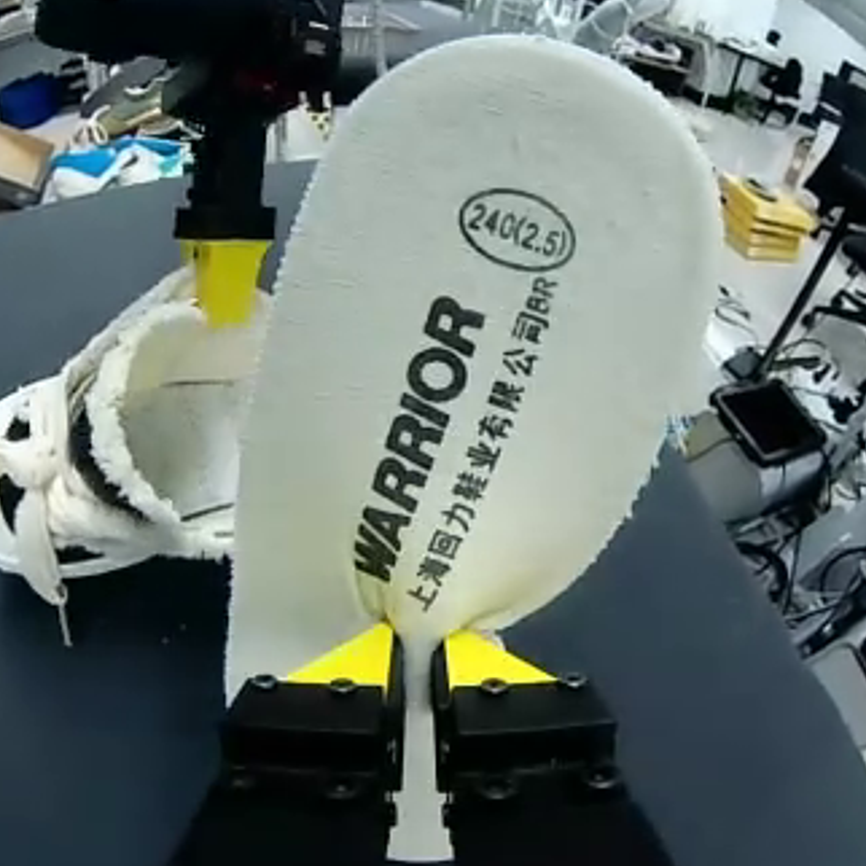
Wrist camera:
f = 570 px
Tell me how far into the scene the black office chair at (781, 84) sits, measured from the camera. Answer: 420.5 centimetres
